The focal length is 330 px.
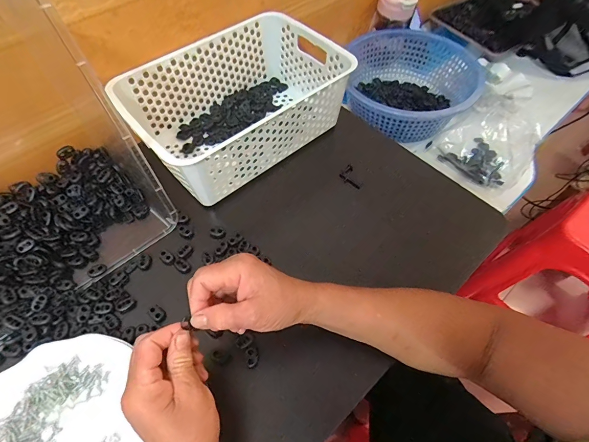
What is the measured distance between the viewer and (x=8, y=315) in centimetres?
37.1

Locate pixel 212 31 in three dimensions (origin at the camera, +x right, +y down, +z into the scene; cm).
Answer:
(-13.0, -29.9, 51.8)

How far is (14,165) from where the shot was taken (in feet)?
1.440

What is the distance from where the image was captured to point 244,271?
0.925 ft

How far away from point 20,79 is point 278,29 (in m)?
0.381

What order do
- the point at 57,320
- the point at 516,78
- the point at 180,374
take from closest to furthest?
the point at 180,374 < the point at 57,320 < the point at 516,78

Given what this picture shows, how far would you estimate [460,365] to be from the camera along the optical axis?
1.044ft

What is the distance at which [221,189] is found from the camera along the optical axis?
17.80 inches

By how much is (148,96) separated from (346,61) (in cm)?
30.0

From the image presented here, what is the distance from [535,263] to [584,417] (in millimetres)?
703

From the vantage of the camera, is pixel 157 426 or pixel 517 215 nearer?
pixel 157 426

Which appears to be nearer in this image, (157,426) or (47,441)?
(157,426)

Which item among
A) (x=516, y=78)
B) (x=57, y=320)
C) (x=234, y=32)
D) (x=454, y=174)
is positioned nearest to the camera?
(x=57, y=320)

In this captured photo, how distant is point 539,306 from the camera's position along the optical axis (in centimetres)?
118.0

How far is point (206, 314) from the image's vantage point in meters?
0.279

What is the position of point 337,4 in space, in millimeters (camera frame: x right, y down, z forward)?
(119, -597, 906)

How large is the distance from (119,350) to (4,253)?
198 millimetres

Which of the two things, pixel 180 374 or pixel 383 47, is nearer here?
pixel 180 374

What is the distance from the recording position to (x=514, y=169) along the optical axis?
60.9 cm

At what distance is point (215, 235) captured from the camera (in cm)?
44.2

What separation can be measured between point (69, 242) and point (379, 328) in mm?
394

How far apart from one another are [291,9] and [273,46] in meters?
0.510

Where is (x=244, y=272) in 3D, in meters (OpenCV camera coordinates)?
(-0.043, 0.044, 0.282)
